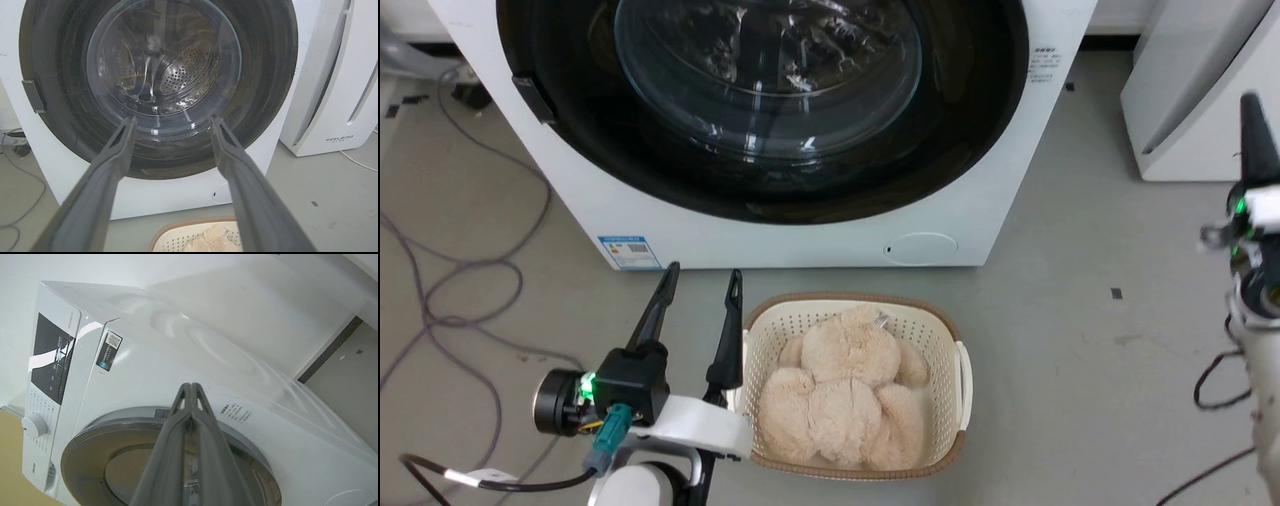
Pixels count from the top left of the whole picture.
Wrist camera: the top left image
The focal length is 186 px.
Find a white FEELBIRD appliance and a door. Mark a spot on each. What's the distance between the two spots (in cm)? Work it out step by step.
White FEELBIRD appliance: at (345, 93), depth: about 65.9 cm
Door: at (269, 55), depth: about 34.8 cm
Difference in the image plane: about 45.0 cm
Depth difference = 65.9 - 34.8 = 31.1 cm
Total distance = sqrt(difference in the image plane^2 + depth difference^2) = sqrt(45.0^2 + 31.1^2) = 54.7 cm
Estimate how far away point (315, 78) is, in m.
0.688
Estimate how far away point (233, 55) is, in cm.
38.4
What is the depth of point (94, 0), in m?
0.287
